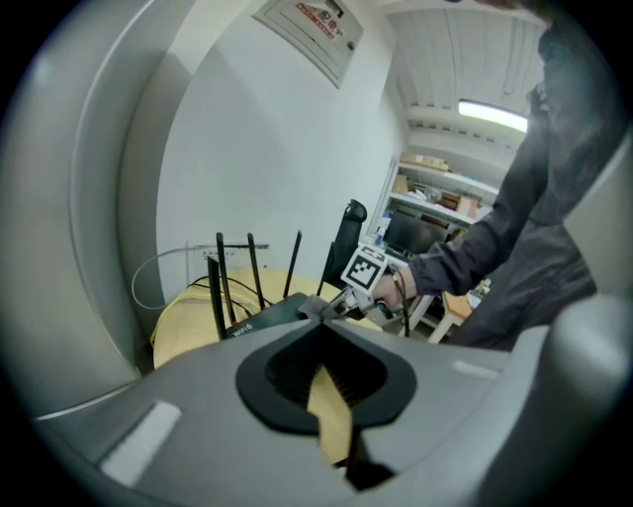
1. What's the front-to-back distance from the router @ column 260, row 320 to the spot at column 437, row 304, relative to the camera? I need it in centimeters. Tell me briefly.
It's 158.6 centimeters farther away.
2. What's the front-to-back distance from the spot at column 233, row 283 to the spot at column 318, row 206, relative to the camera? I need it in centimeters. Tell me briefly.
It's 29.6 centimeters farther away.
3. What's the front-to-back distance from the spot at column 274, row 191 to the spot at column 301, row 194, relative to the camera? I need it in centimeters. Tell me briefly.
It's 9.3 centimeters farther away.
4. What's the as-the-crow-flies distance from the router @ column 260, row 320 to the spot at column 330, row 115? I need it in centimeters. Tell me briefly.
~81.6 centimeters
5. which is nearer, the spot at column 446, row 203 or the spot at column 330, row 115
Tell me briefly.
The nearer one is the spot at column 330, row 115.
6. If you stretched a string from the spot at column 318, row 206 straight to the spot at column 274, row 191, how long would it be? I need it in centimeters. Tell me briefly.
Roughly 26.1 centimeters in a straight line.
